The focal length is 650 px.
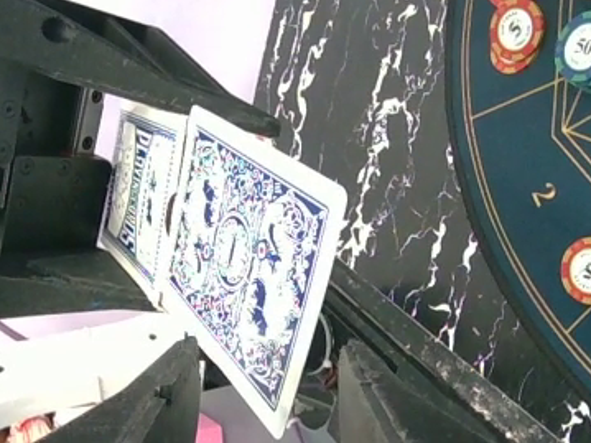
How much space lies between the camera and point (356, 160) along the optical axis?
605 millimetres

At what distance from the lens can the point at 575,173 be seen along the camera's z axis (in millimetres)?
412

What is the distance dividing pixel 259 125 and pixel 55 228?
0.324 feet

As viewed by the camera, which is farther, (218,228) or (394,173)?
(394,173)

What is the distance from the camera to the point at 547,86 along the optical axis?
1.416ft

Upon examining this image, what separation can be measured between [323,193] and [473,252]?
0.36 metres

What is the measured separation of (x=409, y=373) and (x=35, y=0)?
1.385 feet

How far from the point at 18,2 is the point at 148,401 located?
151 millimetres

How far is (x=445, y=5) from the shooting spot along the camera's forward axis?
518 mm

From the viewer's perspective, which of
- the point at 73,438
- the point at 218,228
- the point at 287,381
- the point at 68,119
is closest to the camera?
the point at 73,438

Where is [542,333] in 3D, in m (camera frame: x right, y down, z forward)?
(0.163, 0.074, 0.425)

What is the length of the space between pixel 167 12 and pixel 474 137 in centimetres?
41.7

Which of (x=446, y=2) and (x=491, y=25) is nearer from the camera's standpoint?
(x=491, y=25)

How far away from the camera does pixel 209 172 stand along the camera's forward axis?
0.632 ft

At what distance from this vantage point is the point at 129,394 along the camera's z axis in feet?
0.34

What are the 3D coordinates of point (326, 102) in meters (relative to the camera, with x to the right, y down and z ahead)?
(0.030, -0.116, 0.650)

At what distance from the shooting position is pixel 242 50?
78.2 cm

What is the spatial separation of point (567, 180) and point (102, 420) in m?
0.39

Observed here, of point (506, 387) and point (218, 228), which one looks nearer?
point (218, 228)

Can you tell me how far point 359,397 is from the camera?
0.354 feet

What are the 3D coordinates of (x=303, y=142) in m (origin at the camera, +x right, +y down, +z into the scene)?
(0.008, -0.081, 0.682)

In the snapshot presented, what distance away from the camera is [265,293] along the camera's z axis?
0.16 metres

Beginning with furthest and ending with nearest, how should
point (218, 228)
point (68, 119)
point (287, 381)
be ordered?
1. point (68, 119)
2. point (218, 228)
3. point (287, 381)
